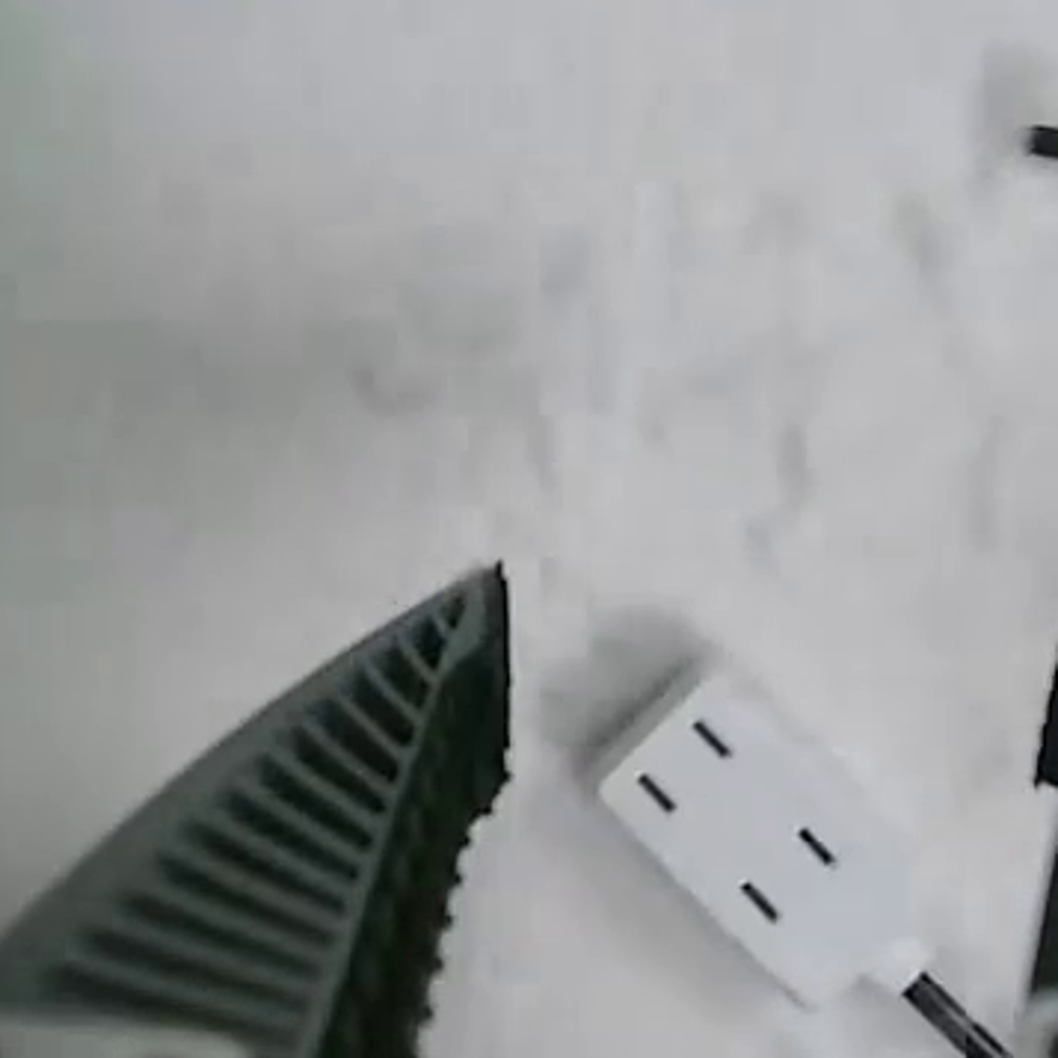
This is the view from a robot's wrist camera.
Q1. How long is the white outlet socket physically? Report lengths in inches. A rough figure will do.
A1. 2 in

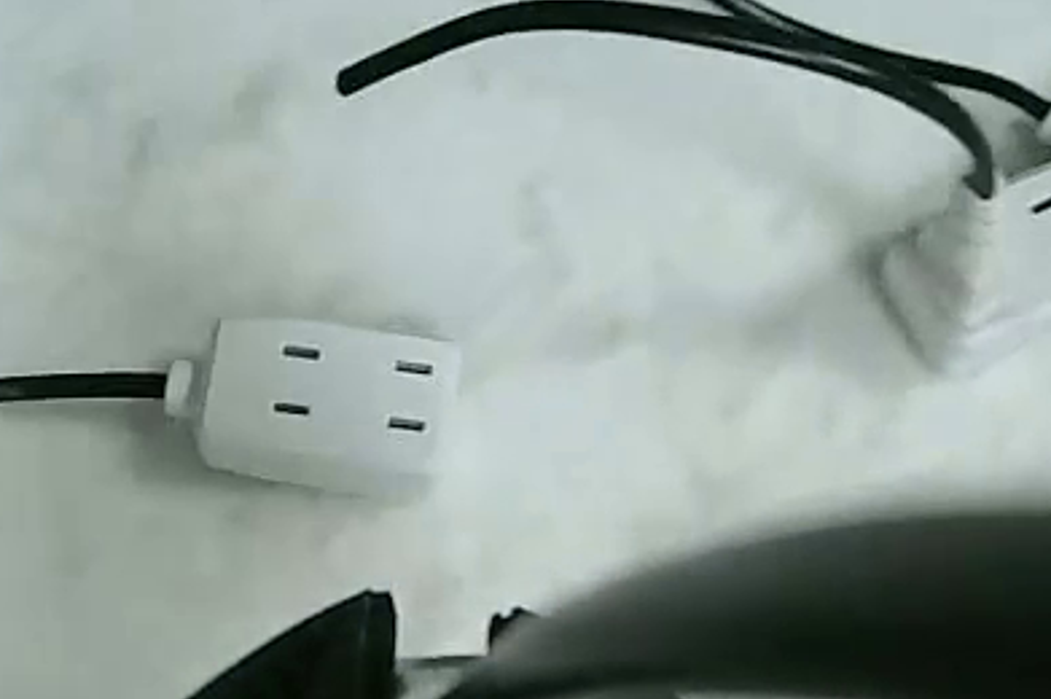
Q2. How long is the outlet socket physically? Report lengths in inches. A rough figure will do.
A2. 2 in

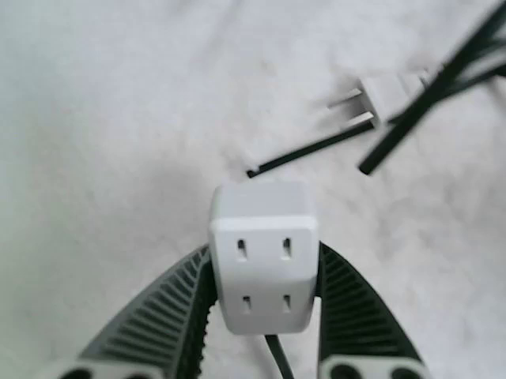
Q3. How long is the outlet cube physically? Report lengths in inches. A rough figure will do.
A3. 2 in

